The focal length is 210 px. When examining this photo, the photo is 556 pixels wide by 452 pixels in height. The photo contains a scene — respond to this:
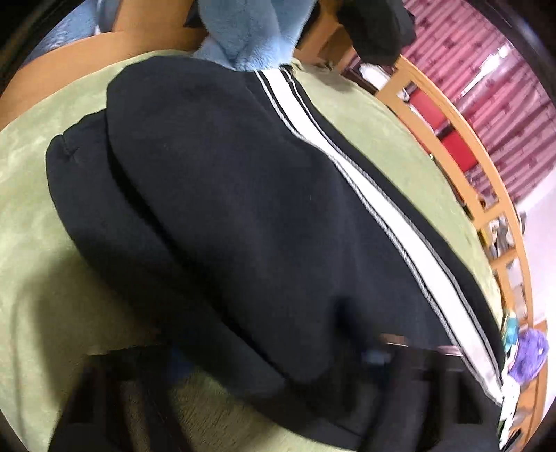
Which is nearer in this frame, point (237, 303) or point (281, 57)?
point (237, 303)

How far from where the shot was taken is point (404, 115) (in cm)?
59.4

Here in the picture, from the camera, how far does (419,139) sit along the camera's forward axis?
61.2 centimetres

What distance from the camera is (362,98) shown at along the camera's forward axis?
53.8cm

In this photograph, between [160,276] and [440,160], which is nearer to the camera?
[160,276]

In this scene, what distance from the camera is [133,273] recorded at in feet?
0.281

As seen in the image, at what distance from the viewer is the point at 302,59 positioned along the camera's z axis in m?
0.458

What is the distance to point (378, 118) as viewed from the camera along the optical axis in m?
0.505

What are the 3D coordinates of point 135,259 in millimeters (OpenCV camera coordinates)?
(-68, 9, 88)

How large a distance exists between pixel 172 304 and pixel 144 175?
0.068 metres

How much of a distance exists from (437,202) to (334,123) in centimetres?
35.6

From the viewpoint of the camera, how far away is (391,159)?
362mm

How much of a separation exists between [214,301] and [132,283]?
42mm

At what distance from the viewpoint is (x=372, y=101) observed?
56.9 centimetres

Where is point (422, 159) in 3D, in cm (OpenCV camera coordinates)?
(47.4, -26.2, 53.3)

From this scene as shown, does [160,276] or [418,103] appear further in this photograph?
[418,103]

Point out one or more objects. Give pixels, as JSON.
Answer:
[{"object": "green bedspread", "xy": [31, 264]}]

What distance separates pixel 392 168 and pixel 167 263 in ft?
1.281
